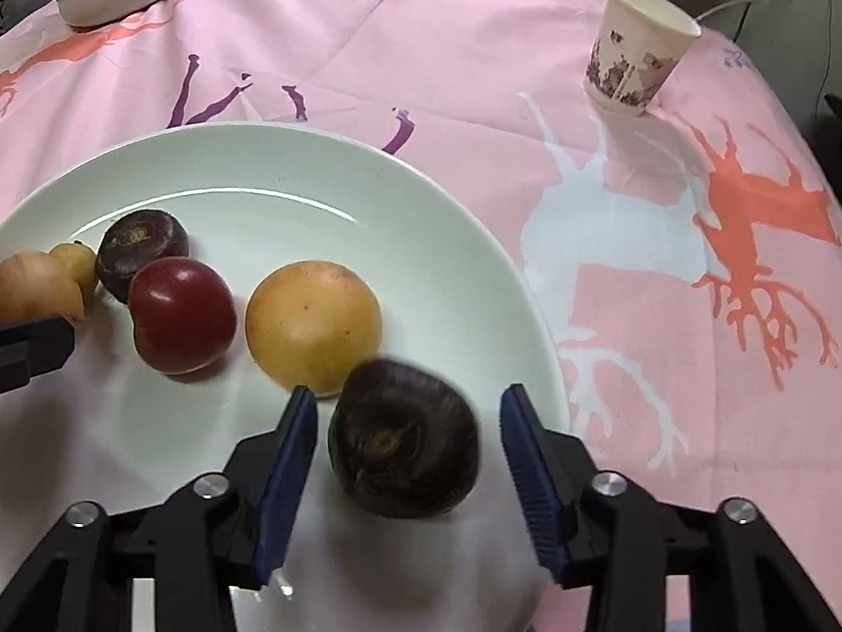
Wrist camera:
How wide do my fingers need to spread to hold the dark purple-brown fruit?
Around 0.042 m
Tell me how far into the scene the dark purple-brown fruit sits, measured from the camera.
Around 0.111 m
